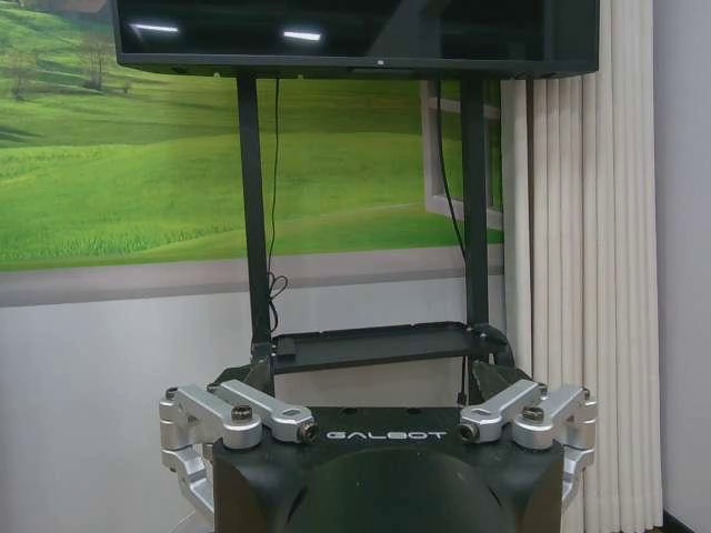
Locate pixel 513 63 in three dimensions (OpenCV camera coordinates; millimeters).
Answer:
(330, -421, 876)

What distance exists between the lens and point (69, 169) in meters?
0.995

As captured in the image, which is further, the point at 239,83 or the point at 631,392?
the point at 631,392

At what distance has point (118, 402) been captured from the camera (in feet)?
3.466

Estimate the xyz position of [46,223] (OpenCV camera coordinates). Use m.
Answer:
(-0.709, -0.109, 0.999)

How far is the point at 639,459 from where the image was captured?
3.549 ft

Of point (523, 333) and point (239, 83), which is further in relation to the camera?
point (523, 333)

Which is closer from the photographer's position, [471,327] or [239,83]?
[239,83]

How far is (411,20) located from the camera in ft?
2.732

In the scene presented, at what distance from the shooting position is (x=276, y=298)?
108.6cm

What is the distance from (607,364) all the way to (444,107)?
752 millimetres

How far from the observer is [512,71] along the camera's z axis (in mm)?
886

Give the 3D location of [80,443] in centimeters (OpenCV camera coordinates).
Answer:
(-66.3, 42.4, 105.3)

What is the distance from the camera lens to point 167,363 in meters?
1.063

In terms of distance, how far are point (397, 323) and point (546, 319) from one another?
1.179ft

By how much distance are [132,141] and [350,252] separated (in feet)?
1.894

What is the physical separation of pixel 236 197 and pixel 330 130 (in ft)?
0.926

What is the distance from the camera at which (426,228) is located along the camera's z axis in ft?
3.666

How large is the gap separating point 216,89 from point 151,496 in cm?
101.9

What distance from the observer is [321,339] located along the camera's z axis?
1.003 meters

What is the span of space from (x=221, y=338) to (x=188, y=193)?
360 mm
